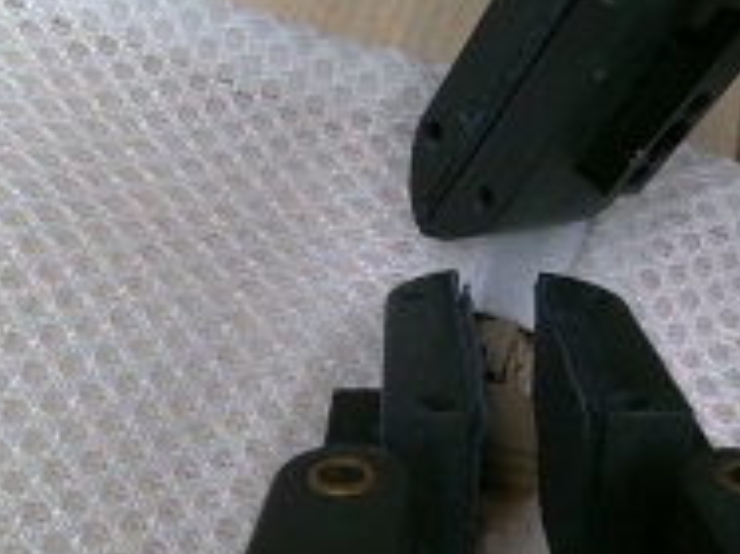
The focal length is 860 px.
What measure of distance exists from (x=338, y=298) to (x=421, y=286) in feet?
0.086

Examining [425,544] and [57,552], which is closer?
[425,544]

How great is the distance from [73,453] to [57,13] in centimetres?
6.5

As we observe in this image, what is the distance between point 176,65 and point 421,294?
0.060 m

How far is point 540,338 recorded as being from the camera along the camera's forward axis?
0.284 ft

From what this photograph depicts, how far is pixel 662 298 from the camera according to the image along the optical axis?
0.381ft

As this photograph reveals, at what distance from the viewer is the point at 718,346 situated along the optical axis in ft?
0.375

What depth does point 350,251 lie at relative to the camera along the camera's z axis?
0.390 feet

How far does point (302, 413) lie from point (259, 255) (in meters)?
0.023

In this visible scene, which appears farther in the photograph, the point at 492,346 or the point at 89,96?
the point at 89,96

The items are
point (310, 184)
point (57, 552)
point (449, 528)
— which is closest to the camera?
point (449, 528)

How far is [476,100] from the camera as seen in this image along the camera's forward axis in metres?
0.101

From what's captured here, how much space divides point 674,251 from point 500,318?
0.031 meters

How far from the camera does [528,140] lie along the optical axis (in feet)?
0.316

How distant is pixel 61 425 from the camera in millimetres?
106

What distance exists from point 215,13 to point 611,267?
2.67 inches

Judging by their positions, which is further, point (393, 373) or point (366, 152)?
point (366, 152)

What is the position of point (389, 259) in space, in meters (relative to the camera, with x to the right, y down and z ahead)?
(0.003, -0.002, 0.119)

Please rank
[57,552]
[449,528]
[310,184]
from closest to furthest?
[449,528] < [57,552] < [310,184]

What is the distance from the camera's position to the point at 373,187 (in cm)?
12.3

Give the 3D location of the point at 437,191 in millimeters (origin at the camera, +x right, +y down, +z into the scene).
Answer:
(9, -10, 107)

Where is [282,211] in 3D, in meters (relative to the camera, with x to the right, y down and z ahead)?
(-0.012, -0.009, 0.121)

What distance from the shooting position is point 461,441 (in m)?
0.067
